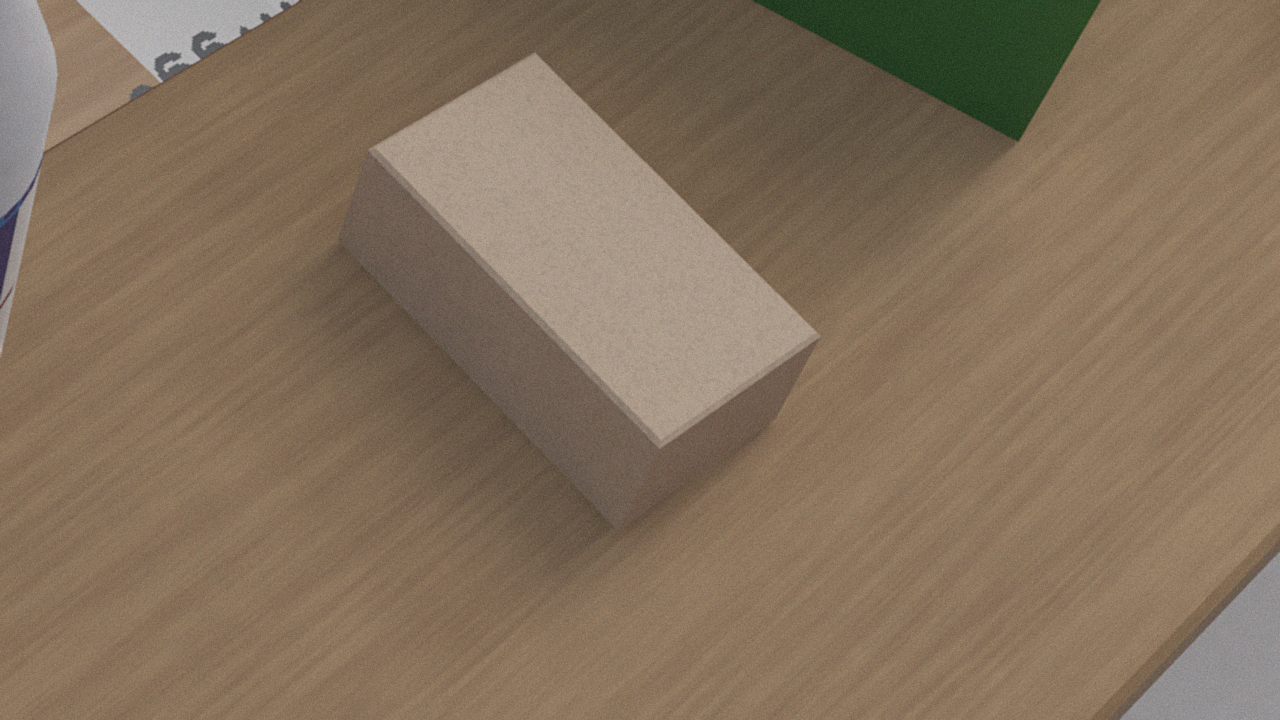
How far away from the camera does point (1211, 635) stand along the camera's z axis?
1.41m

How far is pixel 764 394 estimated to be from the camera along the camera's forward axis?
54.3 centimetres

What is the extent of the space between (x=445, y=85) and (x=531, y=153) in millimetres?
43

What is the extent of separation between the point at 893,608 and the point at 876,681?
0.01m

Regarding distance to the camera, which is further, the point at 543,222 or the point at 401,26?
the point at 401,26

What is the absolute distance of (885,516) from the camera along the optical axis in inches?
21.90

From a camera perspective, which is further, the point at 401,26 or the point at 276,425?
the point at 401,26

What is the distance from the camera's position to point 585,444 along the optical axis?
1.751 feet

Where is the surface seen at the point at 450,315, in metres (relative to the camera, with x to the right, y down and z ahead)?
(-0.031, -0.007, 0.544)

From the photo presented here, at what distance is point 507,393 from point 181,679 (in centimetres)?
7.5

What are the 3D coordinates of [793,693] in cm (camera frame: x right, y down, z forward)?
(2.4, 5.3, 53.1)

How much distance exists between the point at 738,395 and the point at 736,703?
0.159 feet

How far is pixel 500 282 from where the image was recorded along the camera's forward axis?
529mm

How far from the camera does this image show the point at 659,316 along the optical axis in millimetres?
534

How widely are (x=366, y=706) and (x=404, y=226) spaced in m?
0.08

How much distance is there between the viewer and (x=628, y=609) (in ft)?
1.75

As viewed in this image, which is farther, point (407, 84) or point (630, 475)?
point (407, 84)

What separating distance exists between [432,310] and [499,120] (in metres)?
0.03

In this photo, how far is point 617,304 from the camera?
1.748 ft

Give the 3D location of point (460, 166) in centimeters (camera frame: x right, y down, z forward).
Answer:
(-2.9, -3.1, 54.0)

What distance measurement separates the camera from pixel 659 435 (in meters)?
0.52
